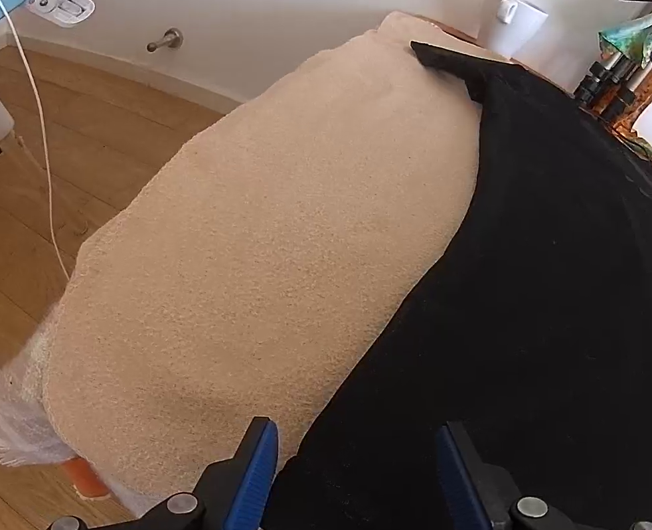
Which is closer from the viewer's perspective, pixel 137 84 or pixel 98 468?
pixel 98 468

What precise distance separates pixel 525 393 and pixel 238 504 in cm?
12.9

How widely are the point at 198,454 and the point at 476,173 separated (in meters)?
0.226

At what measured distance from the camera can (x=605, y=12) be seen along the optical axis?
39.3 cm

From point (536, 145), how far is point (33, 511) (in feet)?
2.115

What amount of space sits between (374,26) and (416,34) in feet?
0.669

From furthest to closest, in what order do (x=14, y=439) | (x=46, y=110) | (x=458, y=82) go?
(x=46, y=110) → (x=458, y=82) → (x=14, y=439)

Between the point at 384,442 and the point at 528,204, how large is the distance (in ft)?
0.591

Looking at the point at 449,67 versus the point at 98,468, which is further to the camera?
the point at 449,67

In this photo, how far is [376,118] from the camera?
256mm

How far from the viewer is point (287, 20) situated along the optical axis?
61.3 centimetres

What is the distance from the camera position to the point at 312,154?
0.216 metres

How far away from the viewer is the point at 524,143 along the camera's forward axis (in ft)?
0.910

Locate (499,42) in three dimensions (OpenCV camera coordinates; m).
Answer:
(0.221, -0.305, 0.449)

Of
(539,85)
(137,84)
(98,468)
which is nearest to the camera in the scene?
(98,468)

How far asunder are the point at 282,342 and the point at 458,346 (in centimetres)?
7.1

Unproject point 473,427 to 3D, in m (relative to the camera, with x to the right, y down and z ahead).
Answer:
(0.055, 0.060, 0.136)

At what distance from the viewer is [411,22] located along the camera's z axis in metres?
0.433

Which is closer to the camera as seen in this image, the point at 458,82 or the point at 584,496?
the point at 584,496

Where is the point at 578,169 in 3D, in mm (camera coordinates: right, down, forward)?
(209, -87, 290)

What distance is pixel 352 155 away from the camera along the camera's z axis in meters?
0.224

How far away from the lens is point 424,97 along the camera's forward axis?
29.6cm

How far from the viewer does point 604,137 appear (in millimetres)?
388
